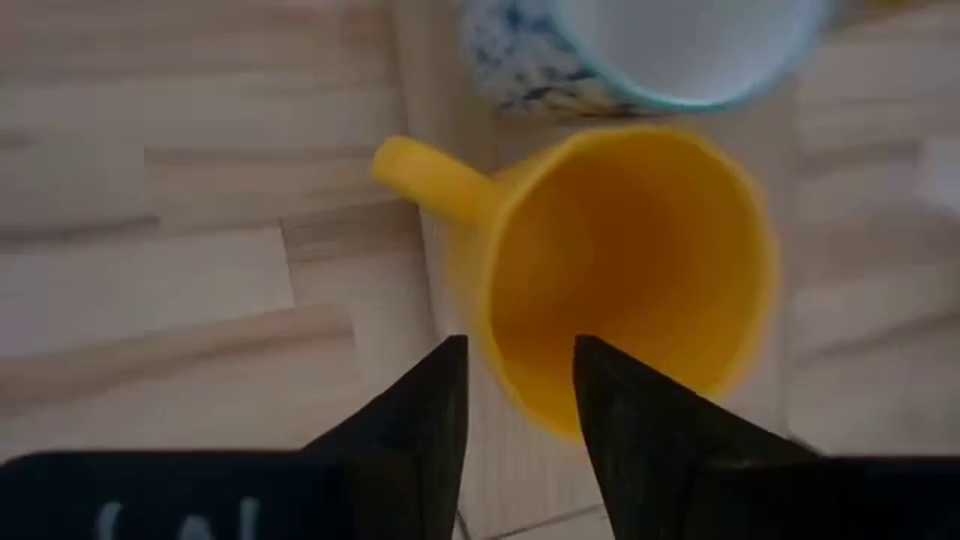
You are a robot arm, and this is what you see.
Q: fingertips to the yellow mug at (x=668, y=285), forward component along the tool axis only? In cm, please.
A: 5.2 cm
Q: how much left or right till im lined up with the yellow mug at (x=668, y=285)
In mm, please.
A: 50 mm to the right
